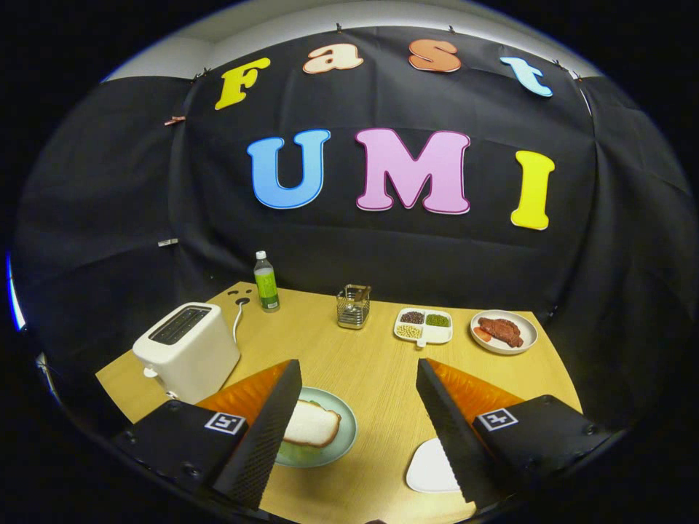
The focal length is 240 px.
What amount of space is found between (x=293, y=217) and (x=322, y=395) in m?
0.644

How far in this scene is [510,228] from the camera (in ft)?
2.024

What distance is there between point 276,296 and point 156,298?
65.7cm

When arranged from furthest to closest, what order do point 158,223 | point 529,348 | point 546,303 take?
1. point 158,223
2. point 546,303
3. point 529,348

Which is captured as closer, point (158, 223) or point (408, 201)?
point (408, 201)

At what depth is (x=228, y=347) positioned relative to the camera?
436mm

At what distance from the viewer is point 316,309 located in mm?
726

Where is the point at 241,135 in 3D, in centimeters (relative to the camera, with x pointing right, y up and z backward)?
(-42.3, 56.7, -73.1)

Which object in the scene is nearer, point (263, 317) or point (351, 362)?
point (351, 362)

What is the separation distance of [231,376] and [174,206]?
91.6cm

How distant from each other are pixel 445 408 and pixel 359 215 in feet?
2.294

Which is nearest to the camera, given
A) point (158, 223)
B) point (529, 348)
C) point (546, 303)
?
point (529, 348)

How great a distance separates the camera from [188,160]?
2.734 feet

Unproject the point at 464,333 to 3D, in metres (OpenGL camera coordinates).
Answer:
(0.300, -0.214, -0.548)

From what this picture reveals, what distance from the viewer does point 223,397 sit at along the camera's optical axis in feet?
0.284

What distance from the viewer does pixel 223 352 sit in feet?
1.348

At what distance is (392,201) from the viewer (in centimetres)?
69.4

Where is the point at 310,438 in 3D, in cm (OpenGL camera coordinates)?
(-6.3, -29.8, -25.5)

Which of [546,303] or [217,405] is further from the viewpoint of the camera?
[546,303]

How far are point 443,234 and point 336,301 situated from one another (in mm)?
422

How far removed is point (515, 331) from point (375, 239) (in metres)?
0.520

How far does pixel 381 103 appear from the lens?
0.583 metres

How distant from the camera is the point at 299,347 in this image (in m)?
0.543
